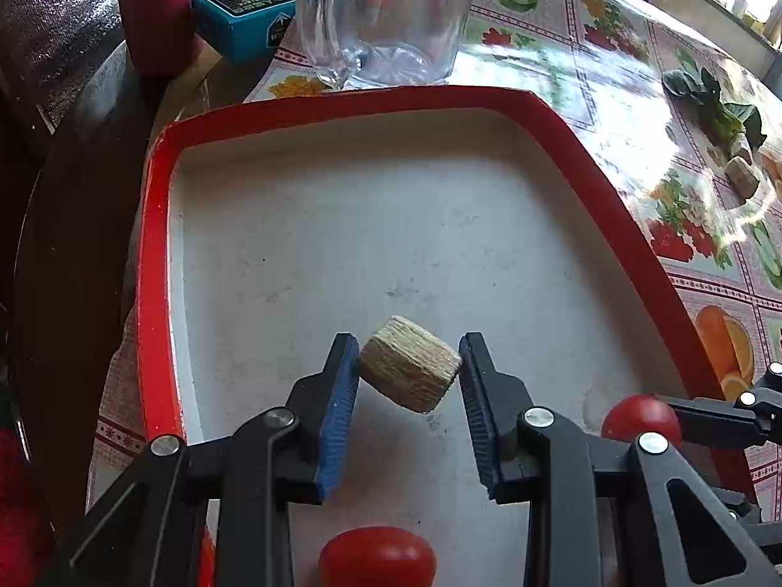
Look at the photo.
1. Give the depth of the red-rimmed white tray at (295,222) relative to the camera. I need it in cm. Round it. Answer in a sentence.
Measured from the camera, the red-rimmed white tray at (295,222) is 16 centimetres away.
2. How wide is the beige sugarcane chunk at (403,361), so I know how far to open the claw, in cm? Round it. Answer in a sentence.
The physical width of the beige sugarcane chunk at (403,361) comes out to 3 centimetres.
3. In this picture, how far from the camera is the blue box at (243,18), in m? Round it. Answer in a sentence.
The blue box at (243,18) has a depth from the camera of 0.21 metres.
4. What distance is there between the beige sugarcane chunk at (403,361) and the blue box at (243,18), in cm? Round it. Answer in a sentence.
A straight line from the beige sugarcane chunk at (403,361) to the blue box at (243,18) would be 24 centimetres long.
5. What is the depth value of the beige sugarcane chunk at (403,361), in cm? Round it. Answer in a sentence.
The beige sugarcane chunk at (403,361) lies at roughly 11 centimetres from the camera.
